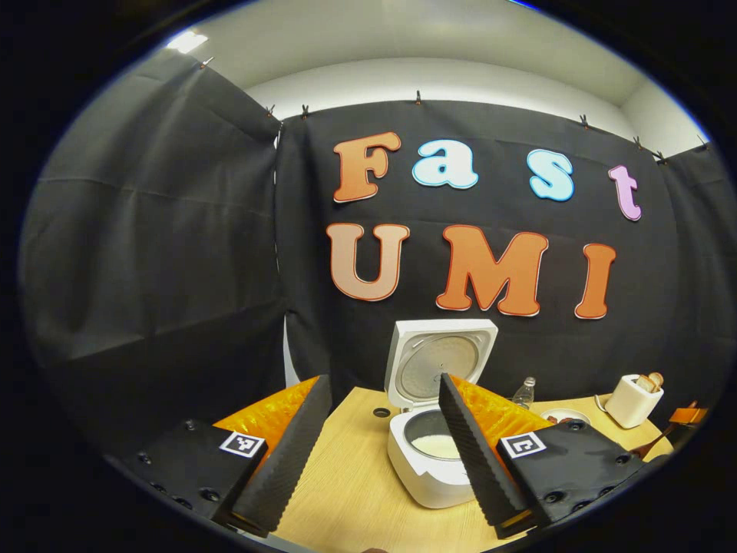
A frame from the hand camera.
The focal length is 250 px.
### The spot at pixel column 434, row 302 is further than the spot at pixel column 413, row 342 by how much? Tell me briefly.
Looks like 37.6 centimetres.

### Tell me the distance between the camera and the spot at pixel column 432, row 185. Tell me briefly.
The depth is 79.2 centimetres.

### Give the depth of the spot at pixel column 442, row 143 relative to the camera. Tell me briefly.
That's 76.5 centimetres.

### Which sits further from the lens, the spot at pixel column 462, row 369 or the spot at pixel column 450, row 414? Tell me briefly.
The spot at pixel column 462, row 369, it's more distant.

### What's the distance to the spot at pixel column 355, row 435 from the camera position? Tell me briefly.
Depth: 56.0 centimetres.

### distance from the spot at pixel column 450, row 414 to the spot at pixel column 442, row 143? Tell me briefly.
About 95.5 centimetres.

